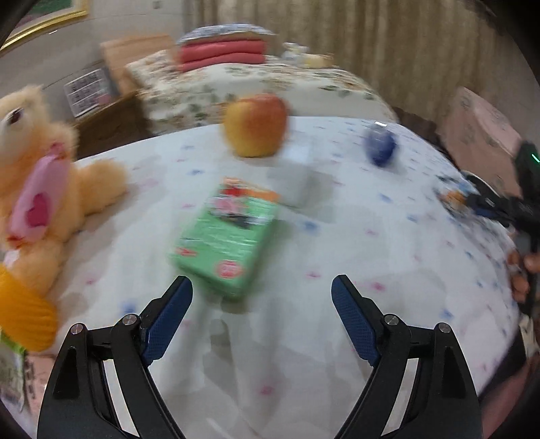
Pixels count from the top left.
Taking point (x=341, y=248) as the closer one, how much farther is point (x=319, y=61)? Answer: 86.3cm.
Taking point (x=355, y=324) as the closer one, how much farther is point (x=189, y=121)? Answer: 90.9cm.
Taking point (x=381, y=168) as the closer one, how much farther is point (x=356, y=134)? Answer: 7.3cm.
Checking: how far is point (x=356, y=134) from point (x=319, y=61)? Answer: 115.4cm.
